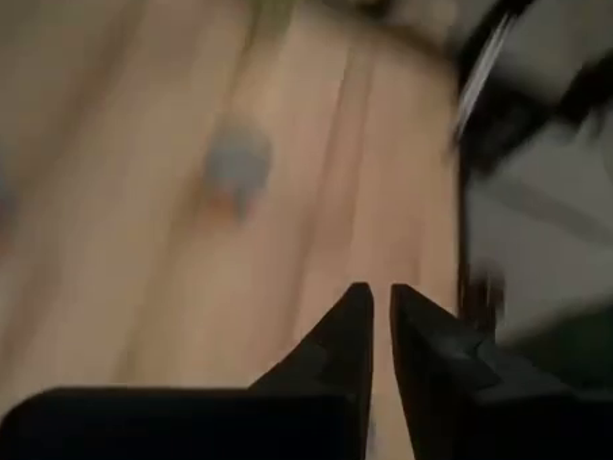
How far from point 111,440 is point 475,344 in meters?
0.06

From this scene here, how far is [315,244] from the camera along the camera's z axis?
0.48 meters

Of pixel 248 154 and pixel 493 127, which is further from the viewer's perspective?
pixel 493 127

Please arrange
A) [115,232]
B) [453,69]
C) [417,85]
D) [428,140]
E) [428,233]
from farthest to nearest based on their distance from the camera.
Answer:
[453,69] → [417,85] → [428,140] → [428,233] → [115,232]

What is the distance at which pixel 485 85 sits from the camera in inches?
29.50

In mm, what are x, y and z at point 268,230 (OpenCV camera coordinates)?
(-39, 1, 464)

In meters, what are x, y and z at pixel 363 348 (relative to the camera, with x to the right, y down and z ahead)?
(0.009, 0.019, 0.070)

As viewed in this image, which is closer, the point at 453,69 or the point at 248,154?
the point at 248,154

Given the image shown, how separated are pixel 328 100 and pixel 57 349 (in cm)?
41.0

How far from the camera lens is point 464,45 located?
0.72 metres

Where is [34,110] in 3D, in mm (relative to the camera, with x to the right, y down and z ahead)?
(-252, -111, 428)

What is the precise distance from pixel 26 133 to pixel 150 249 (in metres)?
0.15

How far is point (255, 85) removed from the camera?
1.775 feet

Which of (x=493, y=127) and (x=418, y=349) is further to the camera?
(x=493, y=127)

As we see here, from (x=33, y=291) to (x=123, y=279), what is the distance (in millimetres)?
65

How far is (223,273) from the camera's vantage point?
428 millimetres

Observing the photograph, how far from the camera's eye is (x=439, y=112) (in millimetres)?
657

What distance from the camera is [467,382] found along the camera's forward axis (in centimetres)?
5.9

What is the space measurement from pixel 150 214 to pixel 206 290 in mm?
89

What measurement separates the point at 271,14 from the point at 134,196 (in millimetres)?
340

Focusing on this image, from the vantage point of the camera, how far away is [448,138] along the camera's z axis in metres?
0.64

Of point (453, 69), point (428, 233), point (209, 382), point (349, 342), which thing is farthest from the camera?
point (453, 69)

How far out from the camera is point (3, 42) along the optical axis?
447 mm
